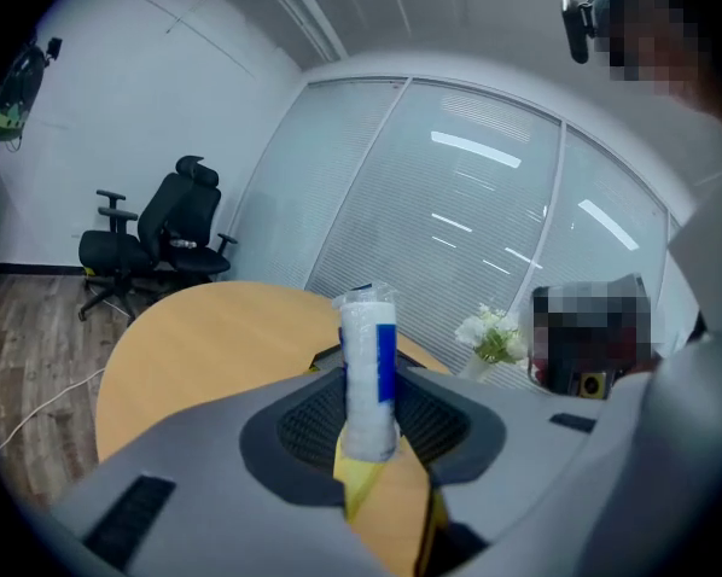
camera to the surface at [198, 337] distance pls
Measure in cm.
28.3 cm.

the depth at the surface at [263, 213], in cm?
131.3 cm.

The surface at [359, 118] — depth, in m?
0.995 m.

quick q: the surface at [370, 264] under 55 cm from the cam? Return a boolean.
False

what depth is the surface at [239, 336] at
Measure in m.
0.357 m.

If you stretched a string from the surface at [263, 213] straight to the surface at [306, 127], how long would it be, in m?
0.805 m.

